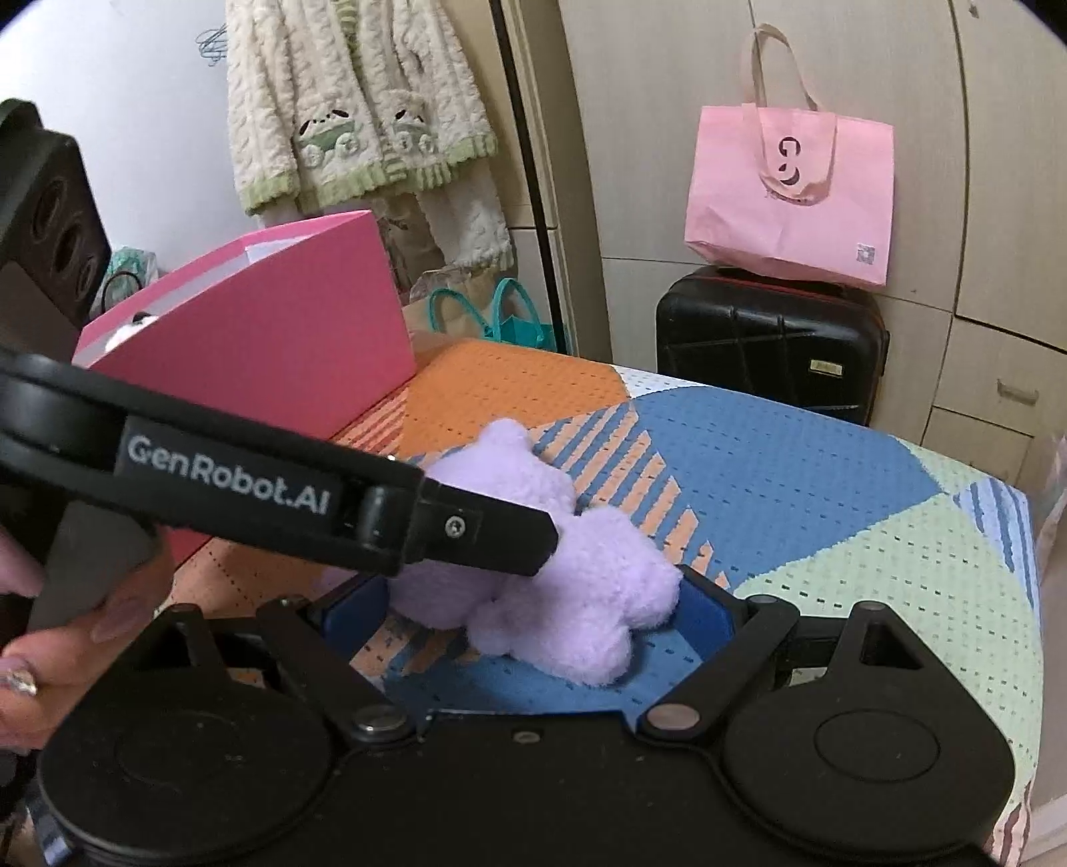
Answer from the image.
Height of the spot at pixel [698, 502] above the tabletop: 0.0cm.
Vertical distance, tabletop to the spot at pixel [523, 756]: 8.1cm.
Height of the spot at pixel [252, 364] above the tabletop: 6.4cm.
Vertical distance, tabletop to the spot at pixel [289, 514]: 9.4cm.
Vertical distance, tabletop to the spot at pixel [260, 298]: 9.2cm.
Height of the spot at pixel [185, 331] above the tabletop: 9.7cm.
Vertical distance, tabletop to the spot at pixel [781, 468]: 0.0cm.
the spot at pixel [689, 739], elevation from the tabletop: 7.8cm.
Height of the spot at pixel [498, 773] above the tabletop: 8.3cm.
